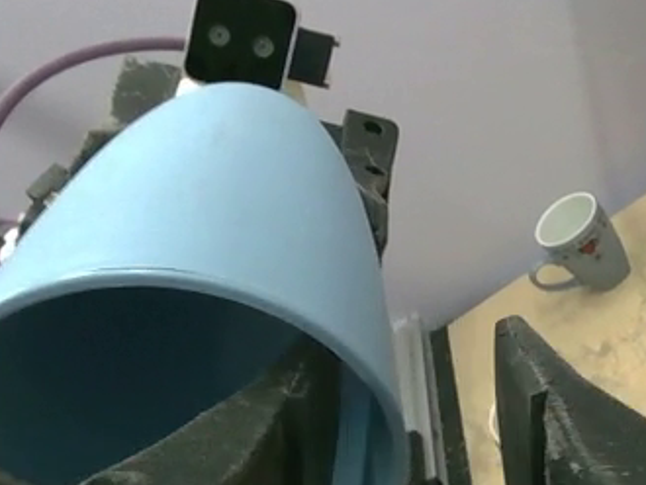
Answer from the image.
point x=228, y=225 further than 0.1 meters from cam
Yes
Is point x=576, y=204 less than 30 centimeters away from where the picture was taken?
No
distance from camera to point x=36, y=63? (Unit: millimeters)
Approximately 817 millimeters
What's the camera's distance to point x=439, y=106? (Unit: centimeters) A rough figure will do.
Approximately 82 centimeters
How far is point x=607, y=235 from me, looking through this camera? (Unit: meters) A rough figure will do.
Approximately 0.72 meters
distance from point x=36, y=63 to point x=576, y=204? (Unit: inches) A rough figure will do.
Approximately 22 inches
